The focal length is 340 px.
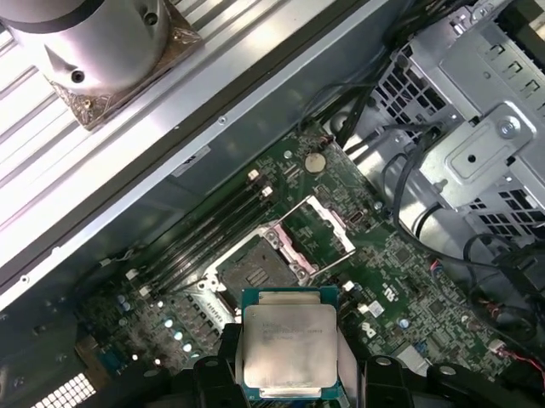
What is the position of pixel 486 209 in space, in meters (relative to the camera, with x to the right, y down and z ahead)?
(0.200, 0.002, 0.310)

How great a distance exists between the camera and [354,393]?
4.62 inches

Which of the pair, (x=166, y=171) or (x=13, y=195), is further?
(x=13, y=195)

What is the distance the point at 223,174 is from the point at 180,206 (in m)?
0.049

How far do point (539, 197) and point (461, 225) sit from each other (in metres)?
0.095

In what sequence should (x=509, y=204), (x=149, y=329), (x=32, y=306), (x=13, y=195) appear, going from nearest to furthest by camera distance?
(x=32, y=306), (x=509, y=204), (x=149, y=329), (x=13, y=195)

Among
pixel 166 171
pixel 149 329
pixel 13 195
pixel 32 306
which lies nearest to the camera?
pixel 166 171

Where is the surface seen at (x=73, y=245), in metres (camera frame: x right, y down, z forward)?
(-0.107, 0.020, 0.183)

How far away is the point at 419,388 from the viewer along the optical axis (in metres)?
0.106

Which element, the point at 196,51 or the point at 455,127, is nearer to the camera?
the point at 455,127

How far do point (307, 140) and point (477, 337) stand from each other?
0.248m

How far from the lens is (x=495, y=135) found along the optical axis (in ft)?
0.816

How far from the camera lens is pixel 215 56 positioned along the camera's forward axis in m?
0.367

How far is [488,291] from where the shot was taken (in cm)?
32.3

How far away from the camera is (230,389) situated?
97mm

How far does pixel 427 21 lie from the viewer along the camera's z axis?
0.253 meters

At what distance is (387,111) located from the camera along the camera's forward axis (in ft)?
1.117

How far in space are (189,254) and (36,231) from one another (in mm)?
175

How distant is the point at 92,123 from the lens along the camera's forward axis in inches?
13.92

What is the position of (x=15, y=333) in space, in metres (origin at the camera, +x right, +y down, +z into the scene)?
(-0.169, 0.084, 0.222)

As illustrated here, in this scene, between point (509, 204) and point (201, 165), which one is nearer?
point (201, 165)

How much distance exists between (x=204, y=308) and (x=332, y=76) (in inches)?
9.42

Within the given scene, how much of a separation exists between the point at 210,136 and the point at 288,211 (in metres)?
0.159
